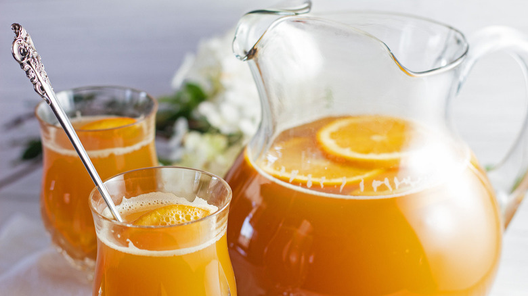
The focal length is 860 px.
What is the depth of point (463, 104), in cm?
87.7
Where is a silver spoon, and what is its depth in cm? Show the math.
Pixel: (49, 95)
Edge pixels: (11, 25), (119, 221)
Size in the image = √((119 − 11)² + (221 − 25)²) = 224 px
Actual size ≈ 10.9 cm
Depth = focal length × actual size / size in the image = 860 × 10.9 / 224 = 41.8 cm
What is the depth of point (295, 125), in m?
0.498
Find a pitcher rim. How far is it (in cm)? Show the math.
Pixel: (392, 56)
Edge pixels: (238, 23), (468, 46)
Size in the image = √((468 − 238)² + (46 − 23)²) = 231 px
Actual size ≈ 12.7 cm
Depth = focal length × actual size / size in the image = 860 × 12.7 / 231 = 47.3 cm
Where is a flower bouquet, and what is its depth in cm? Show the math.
Pixel: (209, 109)
Edge pixels: (194, 167), (229, 32)
Size in the image = √((229 − 194)² + (167 − 32)²) = 139 px
Actual size ≈ 12.0 cm
Depth = focal length × actual size / size in the image = 860 × 12.0 / 139 = 74.2 cm
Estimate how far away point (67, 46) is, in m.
0.903
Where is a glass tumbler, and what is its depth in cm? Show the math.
Pixel: (107, 150)
Edge pixels: (57, 247), (118, 86)
Size in the image = √((118 − 57)² + (247 − 86)²) = 172 px
Actual size ≈ 10.8 cm
Depth = focal length × actual size / size in the image = 860 × 10.8 / 172 = 54.0 cm
